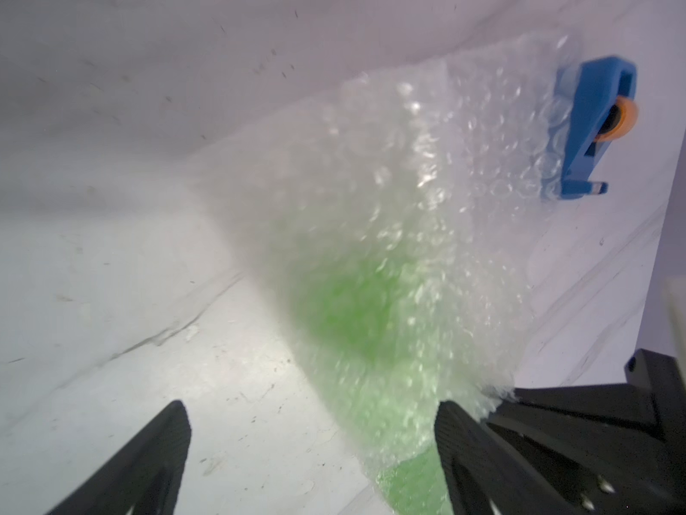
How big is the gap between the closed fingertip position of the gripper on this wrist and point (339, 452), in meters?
0.186

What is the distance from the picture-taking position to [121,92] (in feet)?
0.439

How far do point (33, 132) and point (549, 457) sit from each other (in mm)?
312

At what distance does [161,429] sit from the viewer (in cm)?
7.6

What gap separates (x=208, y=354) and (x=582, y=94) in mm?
366

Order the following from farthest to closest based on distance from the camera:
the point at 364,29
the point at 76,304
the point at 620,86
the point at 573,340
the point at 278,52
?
the point at 573,340 → the point at 620,86 → the point at 364,29 → the point at 278,52 → the point at 76,304

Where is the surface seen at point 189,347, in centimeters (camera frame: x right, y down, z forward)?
(-9.6, 5.2, 17.3)

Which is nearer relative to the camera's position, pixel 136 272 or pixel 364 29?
pixel 136 272

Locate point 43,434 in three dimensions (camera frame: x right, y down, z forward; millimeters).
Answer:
(-162, 90, 143)

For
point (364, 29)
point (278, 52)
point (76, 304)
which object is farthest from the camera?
point (364, 29)

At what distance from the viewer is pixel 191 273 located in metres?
0.165

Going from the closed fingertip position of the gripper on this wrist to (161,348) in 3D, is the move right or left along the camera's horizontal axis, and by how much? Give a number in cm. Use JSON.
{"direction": "left", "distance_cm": 10.1}

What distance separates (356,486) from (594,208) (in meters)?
0.401

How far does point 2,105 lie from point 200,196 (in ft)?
0.288

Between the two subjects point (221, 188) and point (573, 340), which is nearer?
point (221, 188)

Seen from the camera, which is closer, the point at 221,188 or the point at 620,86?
the point at 221,188

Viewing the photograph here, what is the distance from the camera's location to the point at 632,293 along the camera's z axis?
485 mm

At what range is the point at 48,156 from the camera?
124 mm

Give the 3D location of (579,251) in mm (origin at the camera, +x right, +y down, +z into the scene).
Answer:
(290, -8, 382)

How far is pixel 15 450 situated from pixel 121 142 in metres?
0.161

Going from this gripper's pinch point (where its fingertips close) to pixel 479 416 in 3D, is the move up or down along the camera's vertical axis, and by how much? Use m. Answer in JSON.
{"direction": "down", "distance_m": 0.045}

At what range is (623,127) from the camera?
0.887 feet

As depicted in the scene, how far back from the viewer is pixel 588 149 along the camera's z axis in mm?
289

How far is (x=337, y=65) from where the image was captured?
0.185m

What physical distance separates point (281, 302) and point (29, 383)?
0.138m

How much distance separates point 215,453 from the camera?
19.4cm

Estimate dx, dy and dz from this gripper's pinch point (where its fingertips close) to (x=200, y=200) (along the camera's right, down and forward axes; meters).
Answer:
(-0.075, -0.080, 0.064)
